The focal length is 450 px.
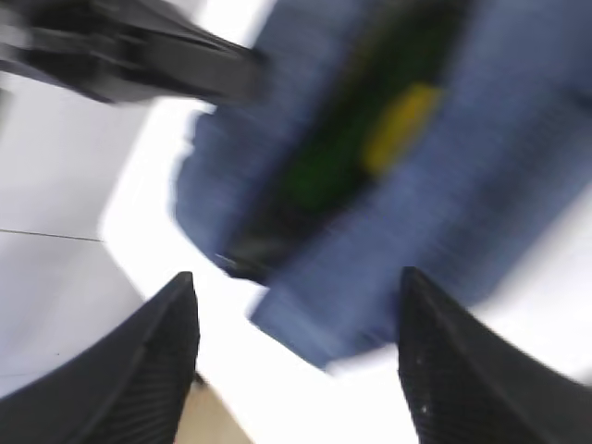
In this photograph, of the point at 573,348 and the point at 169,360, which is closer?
the point at 169,360

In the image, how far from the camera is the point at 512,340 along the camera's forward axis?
338 mm

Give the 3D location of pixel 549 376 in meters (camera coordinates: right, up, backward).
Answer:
(0.040, -0.027, -0.073)

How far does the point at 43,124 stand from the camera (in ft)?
2.123

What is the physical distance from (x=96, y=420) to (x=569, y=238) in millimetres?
335

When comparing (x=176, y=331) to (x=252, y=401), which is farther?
(x=252, y=401)

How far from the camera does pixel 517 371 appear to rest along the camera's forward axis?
2.92 inches

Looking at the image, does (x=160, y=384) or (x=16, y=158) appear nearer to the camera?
(x=160, y=384)

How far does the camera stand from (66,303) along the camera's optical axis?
2.900ft

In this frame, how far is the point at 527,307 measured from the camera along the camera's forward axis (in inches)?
13.16

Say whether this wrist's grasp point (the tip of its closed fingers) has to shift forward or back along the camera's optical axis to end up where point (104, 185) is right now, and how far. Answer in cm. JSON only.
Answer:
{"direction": "forward", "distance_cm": 64.7}

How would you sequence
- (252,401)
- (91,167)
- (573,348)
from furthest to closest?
(91,167) > (252,401) > (573,348)

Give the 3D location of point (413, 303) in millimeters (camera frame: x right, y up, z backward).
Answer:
(26, -22, -101)

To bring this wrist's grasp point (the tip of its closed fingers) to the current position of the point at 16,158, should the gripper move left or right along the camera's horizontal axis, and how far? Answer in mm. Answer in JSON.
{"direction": "left", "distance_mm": 403}

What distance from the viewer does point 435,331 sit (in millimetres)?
90

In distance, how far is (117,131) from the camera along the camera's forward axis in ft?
2.355

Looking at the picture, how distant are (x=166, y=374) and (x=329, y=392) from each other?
406mm

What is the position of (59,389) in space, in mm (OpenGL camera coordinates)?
(-36, -28, -68)

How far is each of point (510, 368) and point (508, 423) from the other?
1.6cm

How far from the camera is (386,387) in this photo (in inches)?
16.61

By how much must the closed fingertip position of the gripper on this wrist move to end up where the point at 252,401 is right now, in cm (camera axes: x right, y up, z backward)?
(-5.3, -20.3, -40.9)

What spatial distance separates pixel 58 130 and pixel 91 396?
69.1 centimetres

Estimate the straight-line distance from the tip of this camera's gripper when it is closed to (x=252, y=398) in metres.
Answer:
0.457

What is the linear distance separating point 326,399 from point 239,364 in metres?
0.123

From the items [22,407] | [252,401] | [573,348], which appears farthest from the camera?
[252,401]

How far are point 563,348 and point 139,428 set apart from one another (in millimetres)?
309

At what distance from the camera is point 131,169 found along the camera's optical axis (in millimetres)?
663
